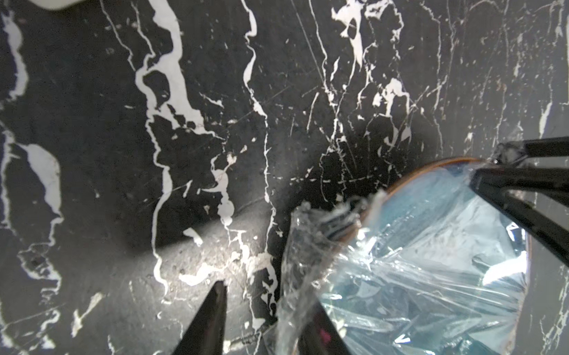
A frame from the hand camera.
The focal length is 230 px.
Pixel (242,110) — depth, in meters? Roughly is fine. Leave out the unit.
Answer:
0.11
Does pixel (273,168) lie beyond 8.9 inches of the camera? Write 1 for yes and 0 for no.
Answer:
0
